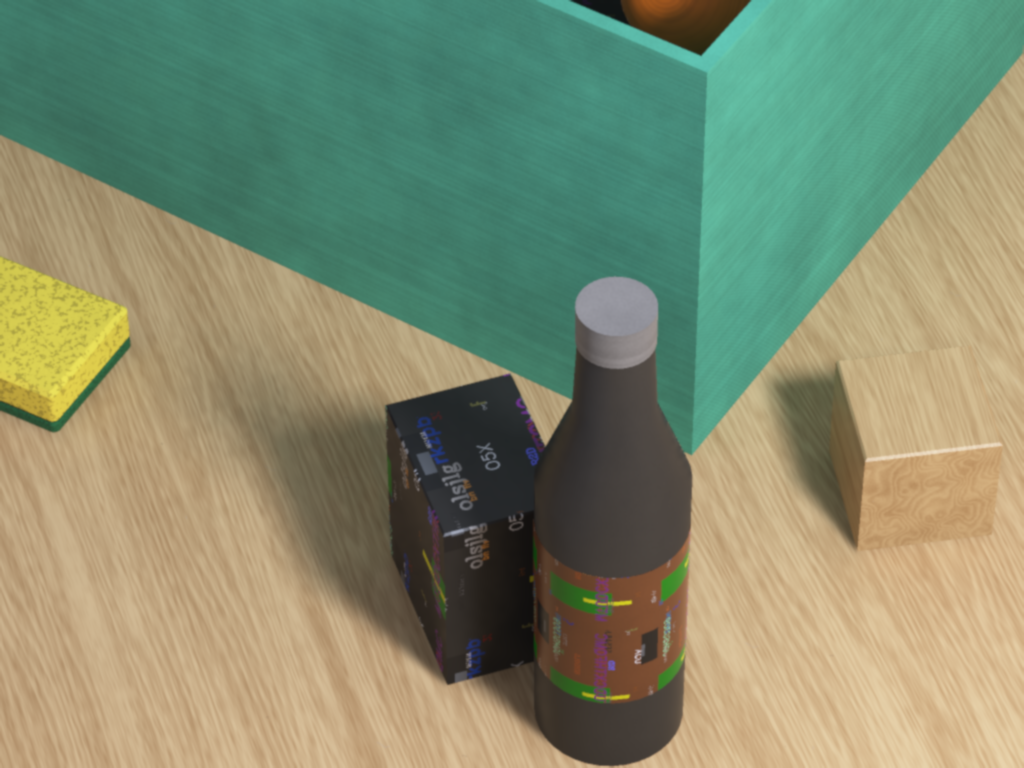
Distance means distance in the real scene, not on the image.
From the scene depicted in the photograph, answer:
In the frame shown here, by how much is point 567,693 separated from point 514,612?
5.0 centimetres

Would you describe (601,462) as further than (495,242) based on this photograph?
No

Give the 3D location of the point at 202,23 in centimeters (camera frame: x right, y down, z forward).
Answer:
(-13.1, -15.3, 174.2)

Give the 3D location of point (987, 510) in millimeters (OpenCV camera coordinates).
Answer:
(197, 52, 1699)

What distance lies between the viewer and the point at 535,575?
5.187 feet

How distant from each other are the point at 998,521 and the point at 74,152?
17.91 inches

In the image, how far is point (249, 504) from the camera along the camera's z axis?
1.73 meters

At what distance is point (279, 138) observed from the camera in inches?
69.43

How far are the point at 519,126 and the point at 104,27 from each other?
0.721 ft

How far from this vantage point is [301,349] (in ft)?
5.86

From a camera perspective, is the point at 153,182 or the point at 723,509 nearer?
the point at 723,509

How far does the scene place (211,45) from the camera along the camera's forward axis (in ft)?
5.74

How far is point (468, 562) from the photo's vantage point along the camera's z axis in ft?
5.27

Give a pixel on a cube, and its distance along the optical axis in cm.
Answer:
[914,448], 166.8 cm

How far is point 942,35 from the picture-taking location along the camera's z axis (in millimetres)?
1806

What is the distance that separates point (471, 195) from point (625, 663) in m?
0.24

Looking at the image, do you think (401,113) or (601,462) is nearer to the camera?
(601,462)

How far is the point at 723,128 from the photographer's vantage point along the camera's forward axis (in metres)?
1.62
